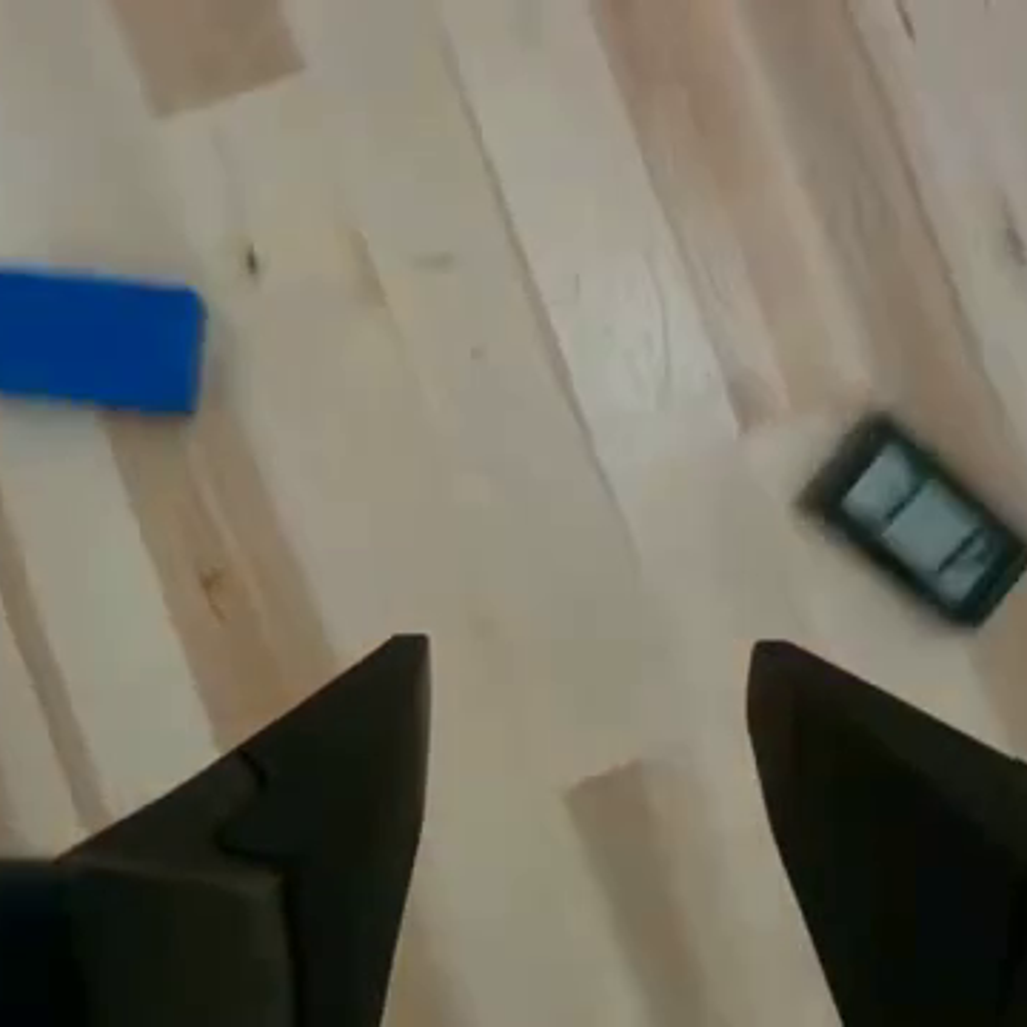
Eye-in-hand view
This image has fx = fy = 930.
<question>Give your best guess for how wide the small black-framed digital display at (888, 497) is.</question>
<answer>3.4 centimeters.</answer>
<question>What's the biggest dimension of the small black-framed digital display at (888, 497)?</question>
<answer>6.3 centimeters.</answer>
